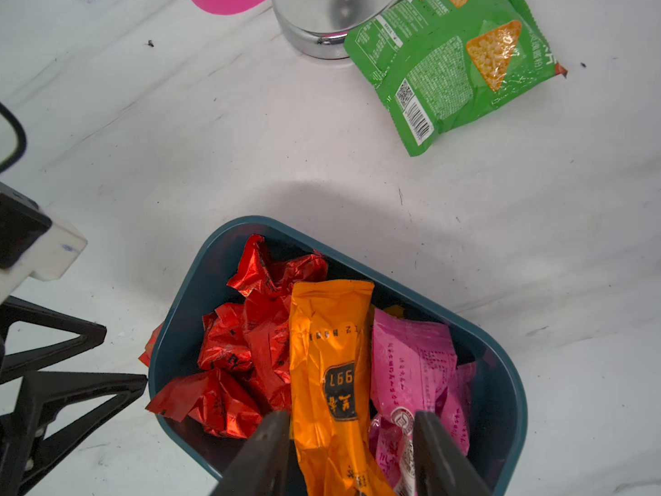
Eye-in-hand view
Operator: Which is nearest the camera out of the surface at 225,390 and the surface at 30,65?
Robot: surface at 225,390
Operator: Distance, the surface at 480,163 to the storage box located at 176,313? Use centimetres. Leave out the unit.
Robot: 26.3
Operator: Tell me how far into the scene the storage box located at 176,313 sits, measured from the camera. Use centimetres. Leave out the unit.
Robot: 23.3
